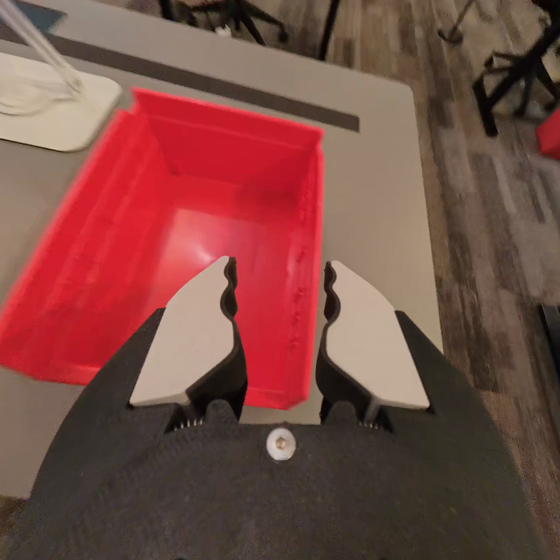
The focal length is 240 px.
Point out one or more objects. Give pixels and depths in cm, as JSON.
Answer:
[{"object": "red bin", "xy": [88, 241], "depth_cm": 21.9}]

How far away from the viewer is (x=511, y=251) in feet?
4.327

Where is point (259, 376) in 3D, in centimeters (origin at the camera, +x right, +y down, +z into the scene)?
(-2.3, 10.7, 26.3)

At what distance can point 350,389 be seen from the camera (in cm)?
6.6

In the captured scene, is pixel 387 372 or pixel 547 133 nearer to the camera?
pixel 387 372

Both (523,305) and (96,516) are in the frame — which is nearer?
(96,516)

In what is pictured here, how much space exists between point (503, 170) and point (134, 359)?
7.405ft

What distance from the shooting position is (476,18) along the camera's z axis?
95.04 inches

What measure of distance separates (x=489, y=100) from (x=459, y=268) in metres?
1.464

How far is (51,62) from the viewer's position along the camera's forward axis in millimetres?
314

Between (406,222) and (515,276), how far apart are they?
136.4 centimetres

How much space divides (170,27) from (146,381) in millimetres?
696

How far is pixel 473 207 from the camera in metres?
1.405

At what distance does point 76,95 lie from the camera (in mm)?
368

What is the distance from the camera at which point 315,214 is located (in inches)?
9.16

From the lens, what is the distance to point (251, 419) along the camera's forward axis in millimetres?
248

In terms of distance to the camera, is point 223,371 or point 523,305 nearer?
point 223,371

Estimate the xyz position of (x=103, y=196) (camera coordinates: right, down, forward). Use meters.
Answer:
(-0.170, -0.080, 0.229)
